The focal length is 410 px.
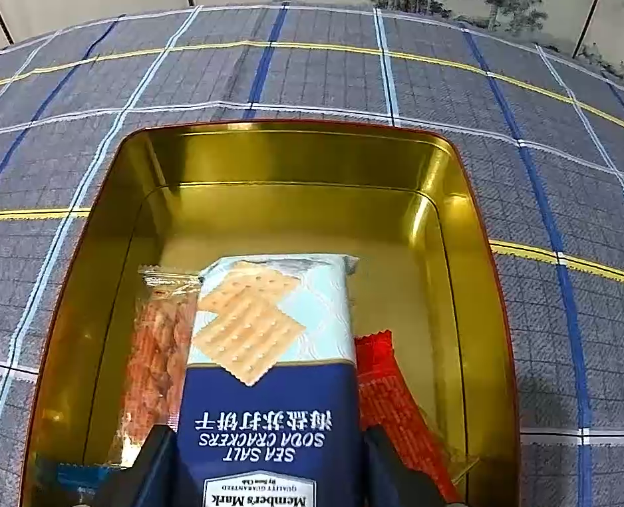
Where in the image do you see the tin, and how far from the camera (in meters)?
[490, 304], 0.157 meters

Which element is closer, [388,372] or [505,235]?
[388,372]

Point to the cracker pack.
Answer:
(271, 410)

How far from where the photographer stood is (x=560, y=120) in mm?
319

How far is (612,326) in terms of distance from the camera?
0.20 metres

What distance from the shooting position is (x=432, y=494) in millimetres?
71

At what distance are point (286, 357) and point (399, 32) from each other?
396 mm

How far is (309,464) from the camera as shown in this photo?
0.09 metres

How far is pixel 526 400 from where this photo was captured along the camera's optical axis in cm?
17.4

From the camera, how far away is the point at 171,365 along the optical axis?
15.7 centimetres

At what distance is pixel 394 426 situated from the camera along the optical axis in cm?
12.9

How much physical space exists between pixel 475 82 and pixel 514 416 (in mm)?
312

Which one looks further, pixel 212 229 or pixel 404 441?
pixel 212 229

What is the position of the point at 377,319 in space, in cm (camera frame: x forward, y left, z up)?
(19.8, -3.2, -3.1)

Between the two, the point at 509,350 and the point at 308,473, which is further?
the point at 509,350

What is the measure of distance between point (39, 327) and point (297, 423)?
172mm

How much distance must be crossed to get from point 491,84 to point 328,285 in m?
0.32

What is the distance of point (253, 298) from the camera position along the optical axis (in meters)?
0.12

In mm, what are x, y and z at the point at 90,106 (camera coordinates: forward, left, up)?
(304, 185, 136)
